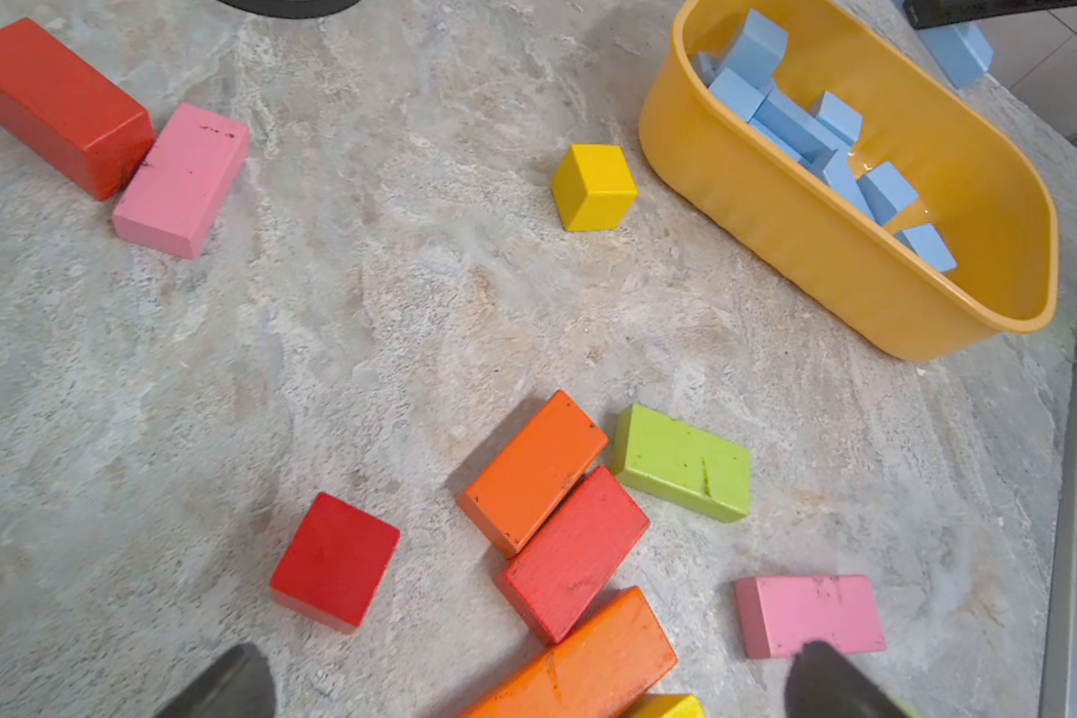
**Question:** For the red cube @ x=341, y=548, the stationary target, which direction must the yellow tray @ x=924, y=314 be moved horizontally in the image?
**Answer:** left

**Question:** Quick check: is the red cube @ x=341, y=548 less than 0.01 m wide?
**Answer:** no

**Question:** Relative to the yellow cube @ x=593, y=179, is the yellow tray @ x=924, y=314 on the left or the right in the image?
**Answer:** right

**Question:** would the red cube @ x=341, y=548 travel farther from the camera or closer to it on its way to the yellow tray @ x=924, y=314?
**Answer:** farther

